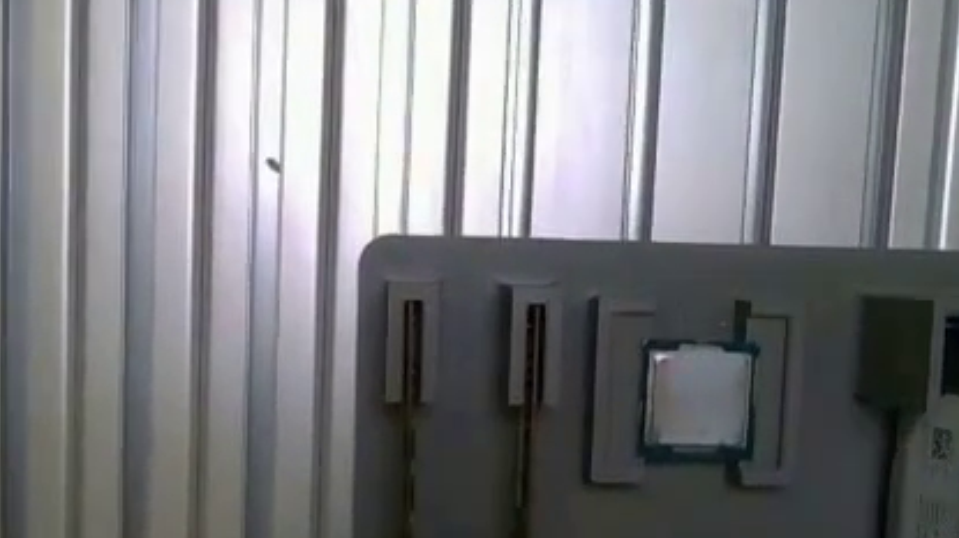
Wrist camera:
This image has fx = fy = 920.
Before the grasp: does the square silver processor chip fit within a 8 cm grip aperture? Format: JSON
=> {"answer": true}
